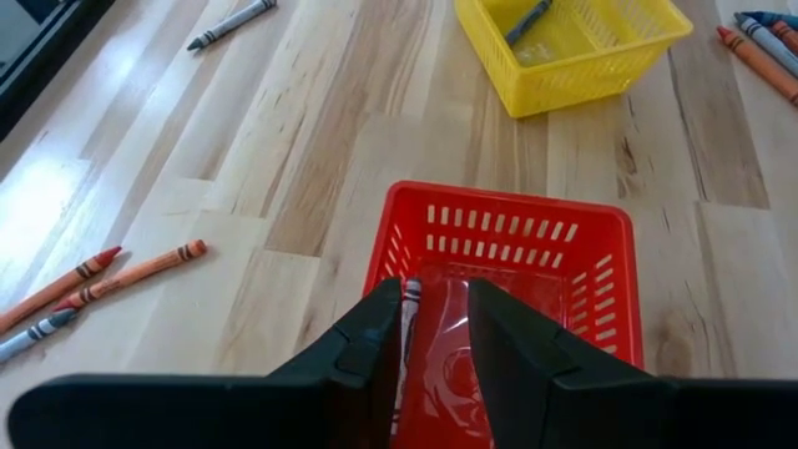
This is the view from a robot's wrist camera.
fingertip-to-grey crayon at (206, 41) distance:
348 mm
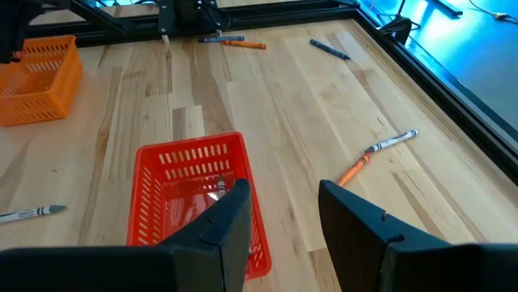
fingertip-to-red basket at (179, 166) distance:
220 mm
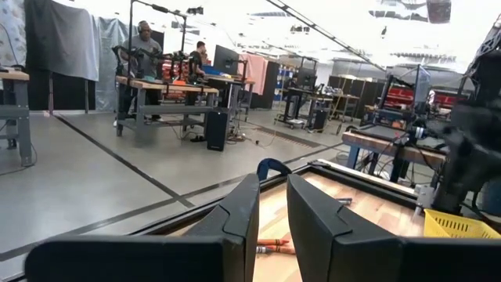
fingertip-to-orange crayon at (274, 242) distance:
353 mm
